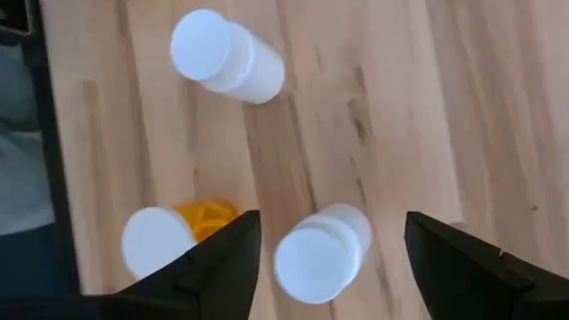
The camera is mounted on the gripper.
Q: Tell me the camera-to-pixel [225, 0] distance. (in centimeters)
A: 24.6
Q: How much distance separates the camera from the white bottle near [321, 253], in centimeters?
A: 15.3
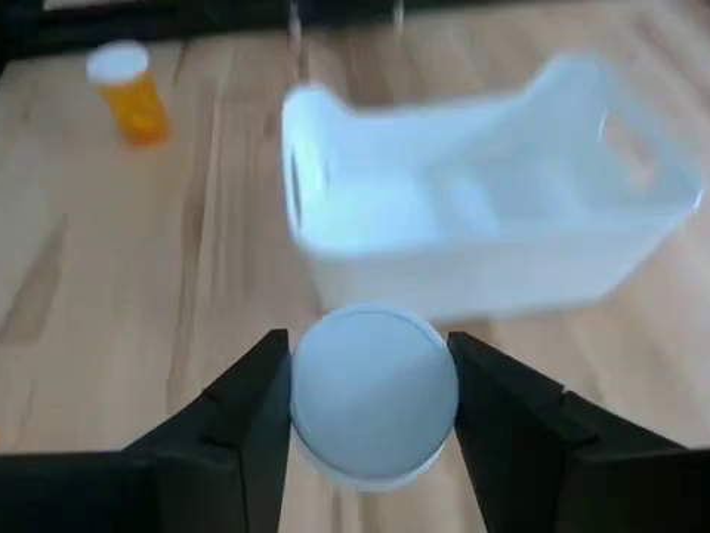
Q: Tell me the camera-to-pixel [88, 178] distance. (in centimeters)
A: 37.7
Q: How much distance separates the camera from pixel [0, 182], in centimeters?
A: 38.0
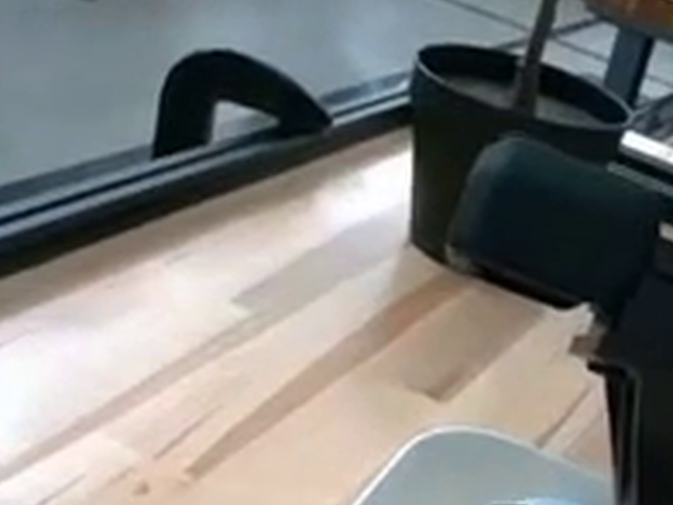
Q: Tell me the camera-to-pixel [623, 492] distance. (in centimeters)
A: 24.0
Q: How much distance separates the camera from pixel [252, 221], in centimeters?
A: 61.7
